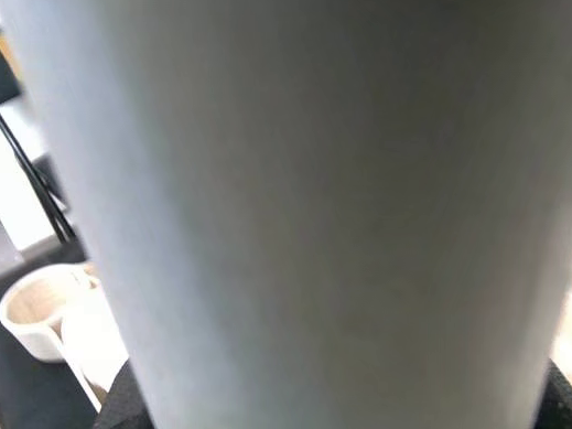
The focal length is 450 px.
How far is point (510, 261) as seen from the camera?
5.8 centimetres

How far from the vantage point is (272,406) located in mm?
61

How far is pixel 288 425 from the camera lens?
0.06m

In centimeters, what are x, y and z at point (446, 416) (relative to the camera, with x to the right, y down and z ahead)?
(2.2, 2.8, 6.2)

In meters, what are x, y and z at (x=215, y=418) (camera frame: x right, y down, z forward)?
(-0.010, 0.029, 0.064)

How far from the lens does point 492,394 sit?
0.06 m

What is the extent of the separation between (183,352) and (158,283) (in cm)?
1.0

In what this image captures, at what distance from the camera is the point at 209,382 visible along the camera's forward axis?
62mm

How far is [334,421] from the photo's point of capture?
0.06 m

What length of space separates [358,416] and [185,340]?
26 millimetres

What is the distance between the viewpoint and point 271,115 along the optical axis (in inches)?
2.12

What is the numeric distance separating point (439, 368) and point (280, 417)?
0.073 feet

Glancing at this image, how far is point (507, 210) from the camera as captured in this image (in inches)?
2.22

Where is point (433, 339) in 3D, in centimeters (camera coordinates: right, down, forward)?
(1.9, 1.6, 5.8)

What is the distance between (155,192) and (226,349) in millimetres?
23

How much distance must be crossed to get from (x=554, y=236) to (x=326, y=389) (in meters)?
0.04

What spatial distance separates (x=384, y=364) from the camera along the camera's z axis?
0.193 feet

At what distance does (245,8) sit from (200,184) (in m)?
0.02
